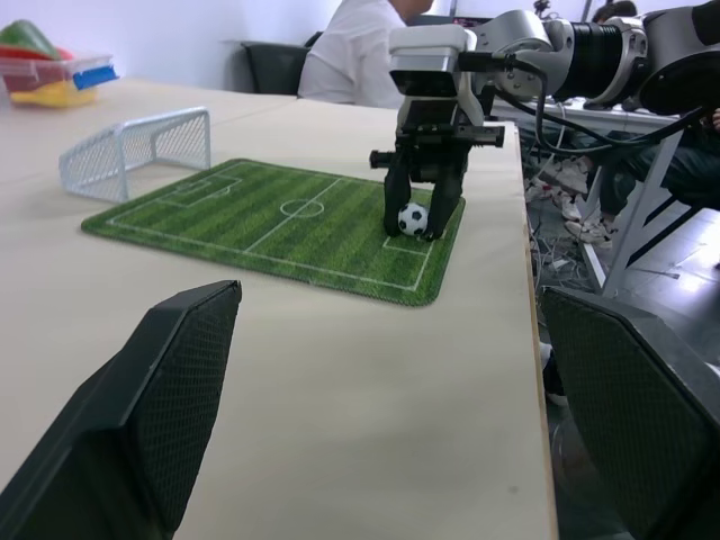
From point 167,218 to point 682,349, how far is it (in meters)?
0.30

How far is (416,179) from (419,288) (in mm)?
116

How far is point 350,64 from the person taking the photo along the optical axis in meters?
1.20

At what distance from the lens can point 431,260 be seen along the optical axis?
27.9 centimetres

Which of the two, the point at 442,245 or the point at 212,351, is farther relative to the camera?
the point at 442,245

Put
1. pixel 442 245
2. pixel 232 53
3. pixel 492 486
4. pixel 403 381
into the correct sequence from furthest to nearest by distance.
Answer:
1. pixel 232 53
2. pixel 442 245
3. pixel 403 381
4. pixel 492 486

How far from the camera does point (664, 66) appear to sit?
32.0 centimetres

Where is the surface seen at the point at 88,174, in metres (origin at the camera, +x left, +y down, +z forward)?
(0.212, -0.075, 0.340)

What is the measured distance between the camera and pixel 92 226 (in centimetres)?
28.3

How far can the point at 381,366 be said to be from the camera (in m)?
0.19

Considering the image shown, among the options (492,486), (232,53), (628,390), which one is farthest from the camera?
(232,53)

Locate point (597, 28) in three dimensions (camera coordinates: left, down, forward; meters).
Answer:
(-0.176, -0.180, 0.323)

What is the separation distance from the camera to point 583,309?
85 millimetres

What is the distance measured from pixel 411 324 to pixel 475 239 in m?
0.12

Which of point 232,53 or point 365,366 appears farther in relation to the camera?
point 232,53

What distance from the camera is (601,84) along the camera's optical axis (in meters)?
0.34

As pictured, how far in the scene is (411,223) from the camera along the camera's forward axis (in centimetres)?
30.3

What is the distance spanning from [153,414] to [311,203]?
0.30 meters

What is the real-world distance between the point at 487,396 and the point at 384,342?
52mm

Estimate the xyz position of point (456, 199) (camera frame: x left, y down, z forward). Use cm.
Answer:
(-6.7, -5.1, 31.2)

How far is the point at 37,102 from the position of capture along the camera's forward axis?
0.59 m

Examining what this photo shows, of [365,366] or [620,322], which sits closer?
[620,322]

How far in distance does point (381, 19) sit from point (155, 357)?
4.240ft
